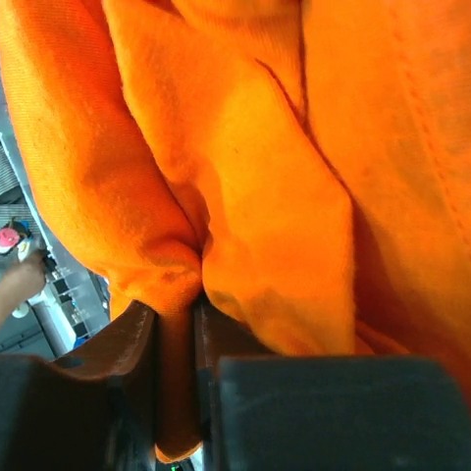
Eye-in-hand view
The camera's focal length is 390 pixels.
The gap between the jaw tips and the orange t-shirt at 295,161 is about 82 mm.
